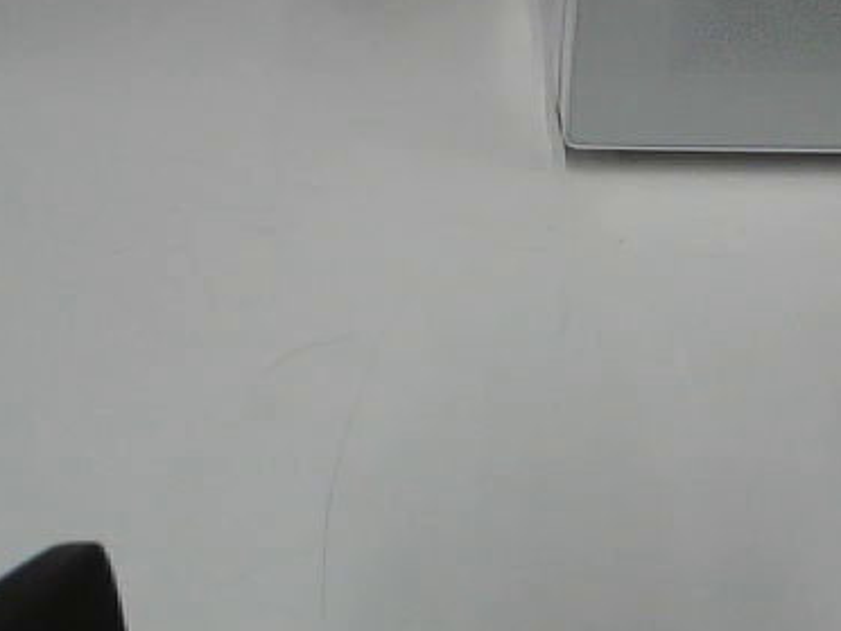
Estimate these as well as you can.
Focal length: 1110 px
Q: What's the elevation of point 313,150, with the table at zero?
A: 0.0 cm.
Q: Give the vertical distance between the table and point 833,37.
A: 7.6 cm.
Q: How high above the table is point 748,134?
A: 2.4 cm.
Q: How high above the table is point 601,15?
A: 9.0 cm.
